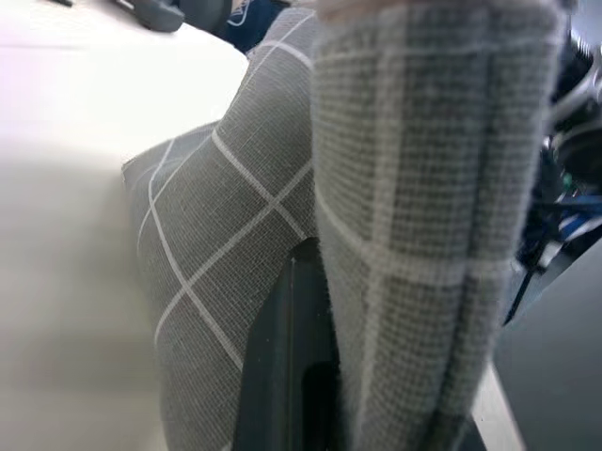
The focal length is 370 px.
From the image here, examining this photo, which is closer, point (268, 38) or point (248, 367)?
point (248, 367)

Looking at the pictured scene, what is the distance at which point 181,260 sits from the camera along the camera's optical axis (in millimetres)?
110

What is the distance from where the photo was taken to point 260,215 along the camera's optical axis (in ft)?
0.326

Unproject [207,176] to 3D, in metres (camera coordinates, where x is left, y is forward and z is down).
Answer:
(0.029, 0.113, -0.015)

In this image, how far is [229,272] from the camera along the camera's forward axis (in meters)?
0.098

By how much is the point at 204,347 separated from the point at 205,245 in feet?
0.093

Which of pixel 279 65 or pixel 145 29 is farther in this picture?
pixel 145 29

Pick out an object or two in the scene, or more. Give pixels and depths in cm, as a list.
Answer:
- grid-lined fabric [227,235]: 10.2 cm

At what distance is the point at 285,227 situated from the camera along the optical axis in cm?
9.6

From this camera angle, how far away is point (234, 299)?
0.307 feet

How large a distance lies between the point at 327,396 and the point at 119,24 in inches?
20.84

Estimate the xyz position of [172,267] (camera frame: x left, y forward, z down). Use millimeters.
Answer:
(39, 112, 12)

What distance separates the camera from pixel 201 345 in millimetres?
92

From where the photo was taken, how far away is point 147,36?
1.527 ft

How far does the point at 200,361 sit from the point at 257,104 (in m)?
0.071

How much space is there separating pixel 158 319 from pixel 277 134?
0.208 ft

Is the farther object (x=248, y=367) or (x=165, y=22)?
(x=165, y=22)

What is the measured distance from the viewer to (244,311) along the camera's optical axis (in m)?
0.091
